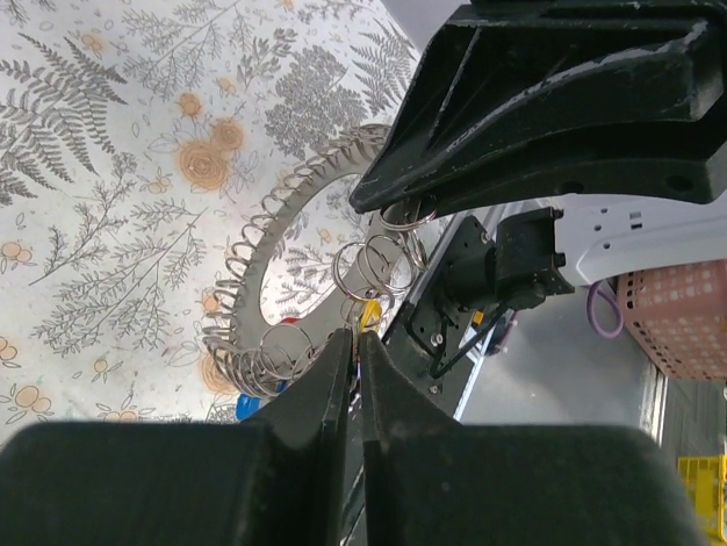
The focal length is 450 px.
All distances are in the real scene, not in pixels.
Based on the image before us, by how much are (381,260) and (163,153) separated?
27.7cm

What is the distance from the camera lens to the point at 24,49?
32.4cm

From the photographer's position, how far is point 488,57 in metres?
0.16

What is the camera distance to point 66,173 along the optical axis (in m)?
0.32

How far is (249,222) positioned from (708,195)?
0.34 meters

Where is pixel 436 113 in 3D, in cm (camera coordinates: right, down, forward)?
(2.8, -6.2, 17.5)

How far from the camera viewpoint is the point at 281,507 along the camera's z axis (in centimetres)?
4.5

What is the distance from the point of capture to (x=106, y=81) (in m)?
0.35

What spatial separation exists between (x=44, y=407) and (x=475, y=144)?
0.30 m

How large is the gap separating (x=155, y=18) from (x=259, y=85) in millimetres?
102

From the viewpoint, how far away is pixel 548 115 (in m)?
0.13

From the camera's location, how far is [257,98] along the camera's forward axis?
43.8cm

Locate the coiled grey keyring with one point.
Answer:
[225, 320]

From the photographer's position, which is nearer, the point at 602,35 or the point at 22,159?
the point at 602,35

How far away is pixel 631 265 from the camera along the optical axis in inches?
15.81

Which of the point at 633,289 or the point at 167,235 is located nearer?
the point at 167,235

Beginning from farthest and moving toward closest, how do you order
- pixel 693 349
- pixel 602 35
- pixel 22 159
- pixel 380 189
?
pixel 693 349, pixel 22 159, pixel 380 189, pixel 602 35

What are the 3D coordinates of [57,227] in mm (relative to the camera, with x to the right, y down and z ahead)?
(-212, -32, 310)
